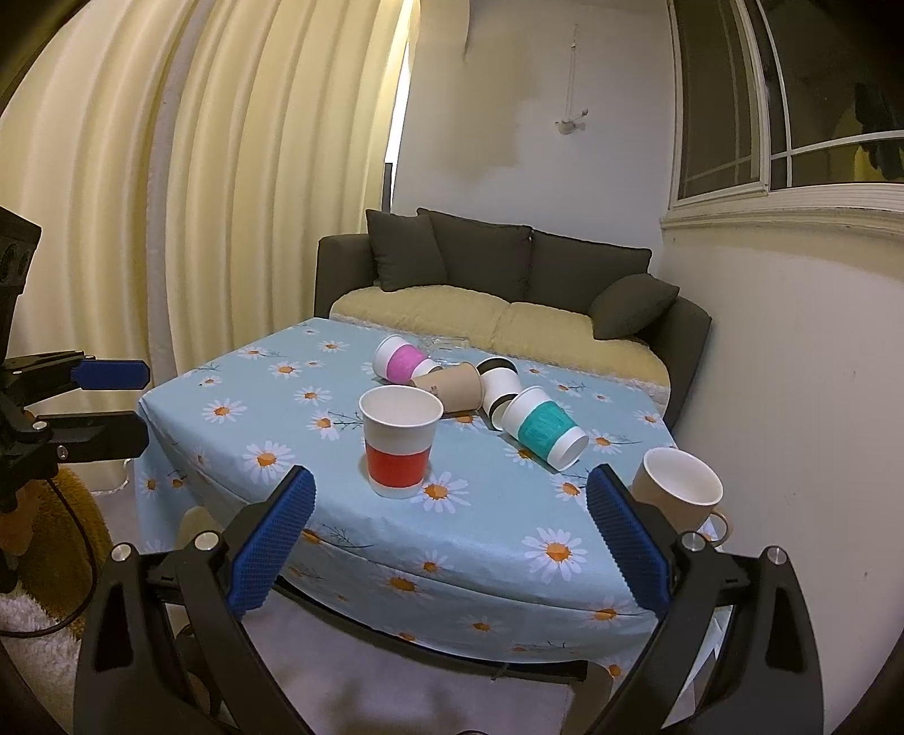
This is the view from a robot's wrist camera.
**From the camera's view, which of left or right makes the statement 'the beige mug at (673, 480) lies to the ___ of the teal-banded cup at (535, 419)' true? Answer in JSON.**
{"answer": "right"}

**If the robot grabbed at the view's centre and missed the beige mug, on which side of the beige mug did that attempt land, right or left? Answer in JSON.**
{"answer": "left"}

